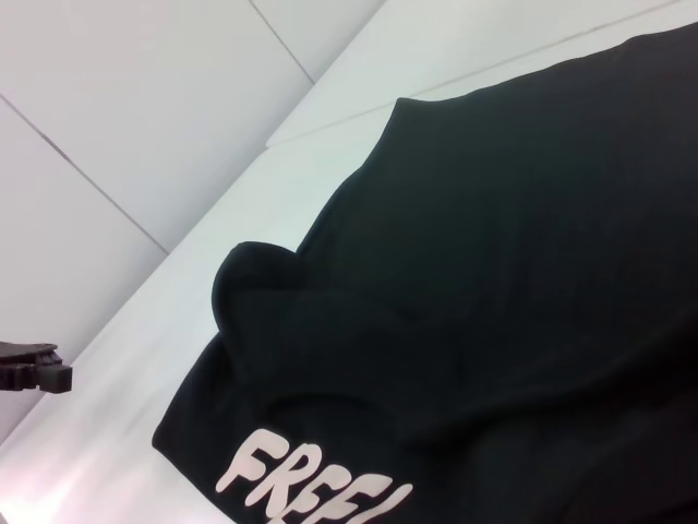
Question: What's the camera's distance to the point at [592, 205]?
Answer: 15.7 in

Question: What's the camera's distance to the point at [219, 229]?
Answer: 34.6 in

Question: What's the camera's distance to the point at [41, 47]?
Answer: 35.5 in

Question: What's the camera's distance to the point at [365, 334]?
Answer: 17.5 in

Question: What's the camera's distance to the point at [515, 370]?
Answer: 13.4 in

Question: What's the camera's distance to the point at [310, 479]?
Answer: 15.0 in

